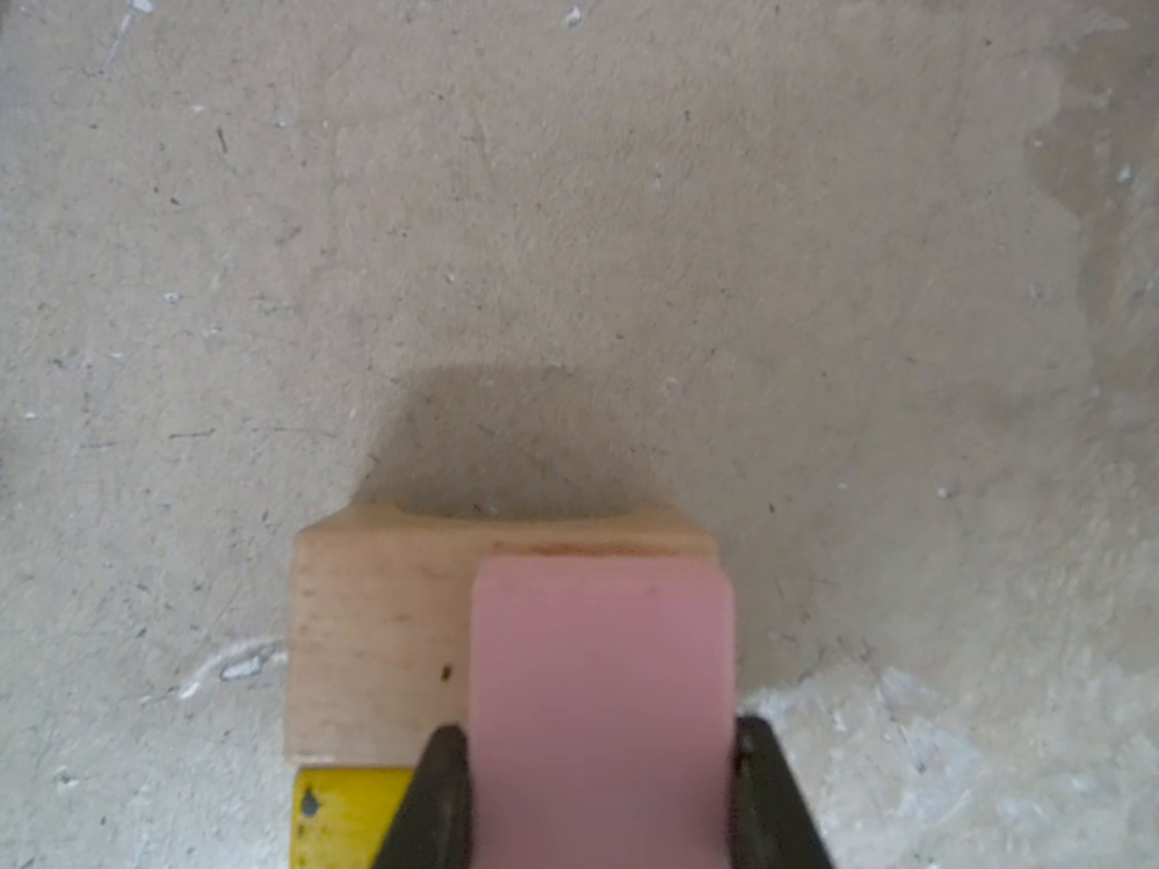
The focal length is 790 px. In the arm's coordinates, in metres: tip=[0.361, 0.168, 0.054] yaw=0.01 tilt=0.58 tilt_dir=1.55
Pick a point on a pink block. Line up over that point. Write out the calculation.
Pink block: pixel (599, 639)
Going straight down, the gripper lands at: (573, 779)
Offset right in the image ≈ 0.002 m
Offset up in the image ≈ 0.018 m
Image right, in the arm's axes = (cos(yaw), sin(yaw)) = (cos(0.01), sin(0.01)) = (1.000, 0.010)
Image up, in the arm's axes = (-sin(yaw), cos(yaw)) = (-0.010, 1.000)
Move = offset right × image right + offset up × image up = 0.002 × (1.000, 0.010) + 0.018 × (-0.010, 1.000) = (0.002, 0.018) m
Target = tip + move = (0.361, 0.168) + (0.002, 0.018) = (0.363, 0.186) m
Length of the move = √(0.002² + 0.018²) = 0.018 m
Lined up to begin with (within 0.02 m)? 0.018 < 0.02, so yes
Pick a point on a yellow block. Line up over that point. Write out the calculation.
Yellow block: pixel (338, 831)
Going straight down, the gripper lands at: (573, 779)
Offset right in the image ≈ -0.031 m
Offset up in the image ≈ -0.011 m
Image right, in the arm's axes = (cos(yaw), sin(yaw)) = (cos(0.01), sin(0.01)) = (1.000, 0.010)
Image up, in the arm's axes = (-sin(yaw), cos(yaw)) = (-0.010, 1.000)
Move = offset right × image right + offset up × image up = -0.031 × (1.000, 0.010) + (-0.011) × (-0.010, 1.000) = (-0.031, -0.011) m
Target = tip + move = (0.361, 0.168) + (-0.031, -0.011) = (0.330, 0.157) m
Length of the move = √((-0.031)² + (-0.011)²) = 0.033 m
Lined up to begin with (within 0.02 m)? 0.033 ≥ 0.02, so no
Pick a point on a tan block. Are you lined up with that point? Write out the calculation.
Tan block: pixel (372, 639)
Going straight down, the gripper lands at: (573, 779)
Offset right in the image ≈ -0.027 m
Offset up in the image ≈ 0.013 m
Image right, in the arm's axes = (cos(yaw), sin(yaw)) = (cos(0.01), sin(0.01)) = (1.000, 0.010)
Image up, in the arm's axes = (-sin(yaw), cos(yaw)) = (-0.010, 1.000)
Move = offset right × image right + offset up × image up = -0.027 × (1.000, 0.010) + 0.013 × (-0.010, 1.000) = (-0.027, 0.013) m
Target = tip + move = (0.361, 0.168) + (-0.027, 0.013) = (0.334, 0.181) m
Length of the move = √((-0.027)² + 0.013²) = 0.030 m
Lined up (within 0.02 m)? 0.030 ≥ 0.02, so no
